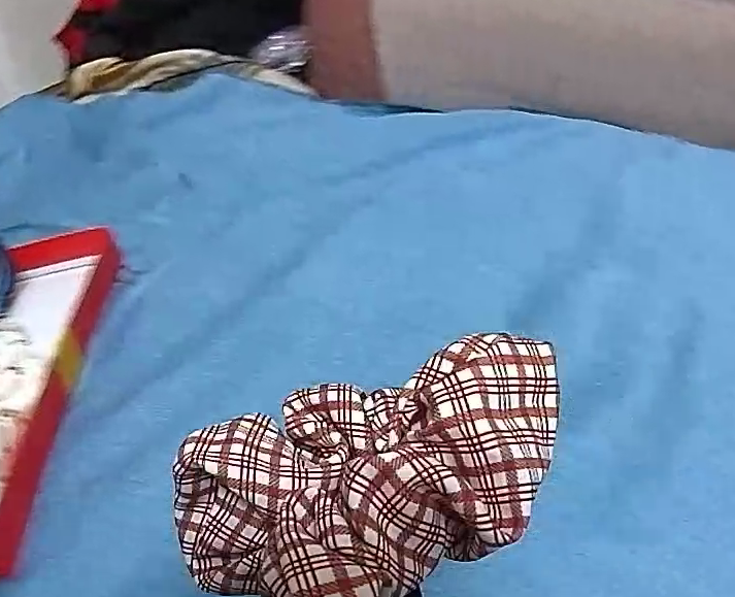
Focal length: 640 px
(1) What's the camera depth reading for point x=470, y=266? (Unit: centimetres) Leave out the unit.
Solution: 37.8
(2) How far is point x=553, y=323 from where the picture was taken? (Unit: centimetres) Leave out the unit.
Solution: 32.5
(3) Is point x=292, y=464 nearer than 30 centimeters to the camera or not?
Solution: Yes
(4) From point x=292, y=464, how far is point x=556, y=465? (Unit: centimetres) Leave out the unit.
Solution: 17.7
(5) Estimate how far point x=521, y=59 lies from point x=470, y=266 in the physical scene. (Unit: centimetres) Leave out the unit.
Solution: 30.0
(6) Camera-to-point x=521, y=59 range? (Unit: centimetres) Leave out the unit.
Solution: 56.9
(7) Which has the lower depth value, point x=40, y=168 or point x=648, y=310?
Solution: point x=648, y=310
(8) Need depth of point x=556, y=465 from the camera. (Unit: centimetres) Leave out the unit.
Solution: 25.7
